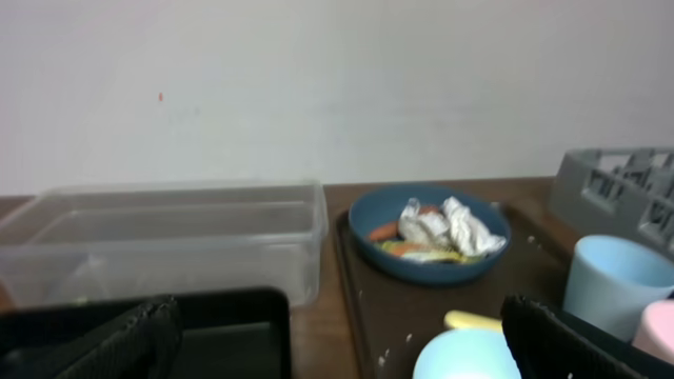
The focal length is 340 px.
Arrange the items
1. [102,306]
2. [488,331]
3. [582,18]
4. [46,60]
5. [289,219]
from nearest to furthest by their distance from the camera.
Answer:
[488,331] < [102,306] < [289,219] < [46,60] < [582,18]

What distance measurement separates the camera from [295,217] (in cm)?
44.1

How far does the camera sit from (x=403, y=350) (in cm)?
32.0

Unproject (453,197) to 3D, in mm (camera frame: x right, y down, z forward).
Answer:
(169, 11, 508)

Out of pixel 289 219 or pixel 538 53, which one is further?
pixel 538 53

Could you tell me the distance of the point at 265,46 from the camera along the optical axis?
52.5 centimetres

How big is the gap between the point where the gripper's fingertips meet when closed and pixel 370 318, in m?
0.278

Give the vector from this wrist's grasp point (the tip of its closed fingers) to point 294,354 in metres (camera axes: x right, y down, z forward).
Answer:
(-0.041, 0.119, 0.223)

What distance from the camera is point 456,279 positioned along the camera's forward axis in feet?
1.244

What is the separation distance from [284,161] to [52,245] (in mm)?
363

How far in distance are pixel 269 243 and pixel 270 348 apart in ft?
0.324

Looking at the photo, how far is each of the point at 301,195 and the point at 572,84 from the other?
0.540 m

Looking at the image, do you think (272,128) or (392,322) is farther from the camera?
(272,128)

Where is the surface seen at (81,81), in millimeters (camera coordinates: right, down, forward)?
(-391, -165, 513)

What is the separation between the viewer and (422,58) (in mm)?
561

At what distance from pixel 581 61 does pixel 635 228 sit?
0.335m

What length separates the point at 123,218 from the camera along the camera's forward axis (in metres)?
0.431

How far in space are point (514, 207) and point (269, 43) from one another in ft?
1.517

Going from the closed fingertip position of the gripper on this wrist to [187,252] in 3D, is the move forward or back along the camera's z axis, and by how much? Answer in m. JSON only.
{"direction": "forward", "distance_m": 0.218}

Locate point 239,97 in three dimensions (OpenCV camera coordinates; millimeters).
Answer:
(-162, -150, 552)

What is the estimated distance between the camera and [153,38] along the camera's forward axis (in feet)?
1.640

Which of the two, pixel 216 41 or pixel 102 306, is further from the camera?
pixel 216 41

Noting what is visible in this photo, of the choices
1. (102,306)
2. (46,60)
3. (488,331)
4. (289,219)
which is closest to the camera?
(488,331)

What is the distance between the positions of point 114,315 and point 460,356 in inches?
12.25

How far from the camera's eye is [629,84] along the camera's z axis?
62.6 cm

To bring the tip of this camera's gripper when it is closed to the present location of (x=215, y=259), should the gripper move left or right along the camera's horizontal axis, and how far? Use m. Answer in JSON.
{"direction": "left", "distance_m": 0.115}

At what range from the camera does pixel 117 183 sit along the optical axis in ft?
1.935
